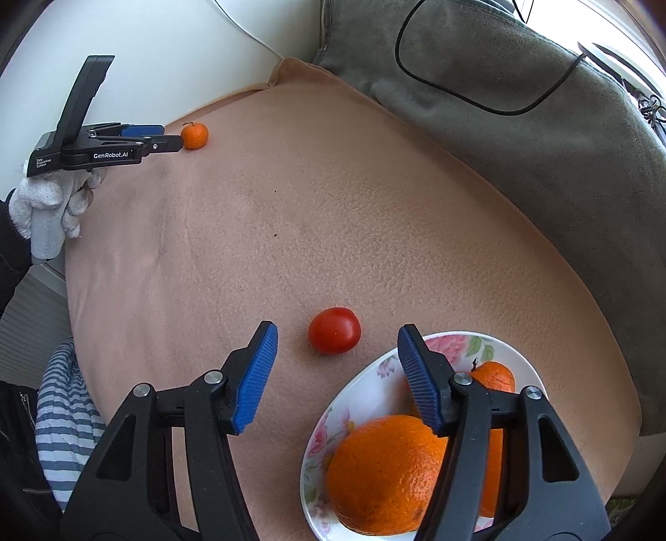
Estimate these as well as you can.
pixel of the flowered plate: column 375, row 374
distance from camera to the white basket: can't see any white basket
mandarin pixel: column 195, row 134
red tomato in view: yes
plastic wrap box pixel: no plastic wrap box in view
